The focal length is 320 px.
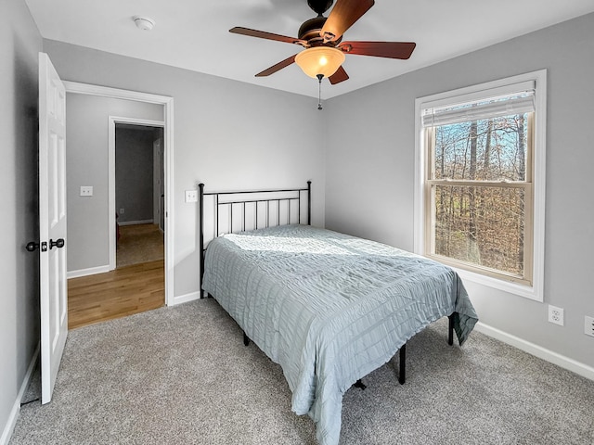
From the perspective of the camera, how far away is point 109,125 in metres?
4.10

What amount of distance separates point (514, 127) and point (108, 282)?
4492 mm

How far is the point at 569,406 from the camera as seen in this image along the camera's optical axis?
1853mm

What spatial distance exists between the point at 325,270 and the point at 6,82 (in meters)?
2.07

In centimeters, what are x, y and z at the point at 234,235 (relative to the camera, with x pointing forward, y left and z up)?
(333, 66, -14)

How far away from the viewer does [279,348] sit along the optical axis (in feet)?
6.00

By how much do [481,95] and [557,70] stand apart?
49 cm

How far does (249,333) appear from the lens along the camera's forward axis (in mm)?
2232

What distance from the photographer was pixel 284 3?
194 centimetres

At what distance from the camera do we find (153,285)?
12.5ft

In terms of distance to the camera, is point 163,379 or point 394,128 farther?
point 394,128

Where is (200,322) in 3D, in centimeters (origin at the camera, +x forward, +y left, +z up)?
(288, 88, -91)

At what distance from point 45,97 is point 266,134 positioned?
228 cm

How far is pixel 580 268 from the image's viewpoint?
7.10 ft

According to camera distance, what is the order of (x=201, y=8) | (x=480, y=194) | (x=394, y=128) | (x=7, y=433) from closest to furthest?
1. (x=7, y=433)
2. (x=201, y=8)
3. (x=480, y=194)
4. (x=394, y=128)

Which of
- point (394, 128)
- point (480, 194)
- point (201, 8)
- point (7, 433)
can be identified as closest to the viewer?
point (7, 433)

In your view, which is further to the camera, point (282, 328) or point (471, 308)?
point (471, 308)

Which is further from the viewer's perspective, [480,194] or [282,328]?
[480,194]

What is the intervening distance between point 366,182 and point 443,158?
0.90 metres

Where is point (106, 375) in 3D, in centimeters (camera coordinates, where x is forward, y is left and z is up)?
(211, 127, -102)

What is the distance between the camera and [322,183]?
4.32 m

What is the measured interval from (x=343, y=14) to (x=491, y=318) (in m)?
2.58

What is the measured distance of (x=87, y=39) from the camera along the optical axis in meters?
2.49
